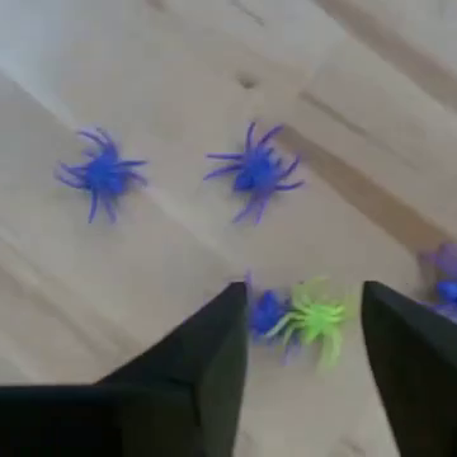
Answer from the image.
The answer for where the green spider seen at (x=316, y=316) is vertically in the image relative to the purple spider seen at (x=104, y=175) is down.
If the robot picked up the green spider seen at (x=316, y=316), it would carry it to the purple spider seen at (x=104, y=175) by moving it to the left in the frame.
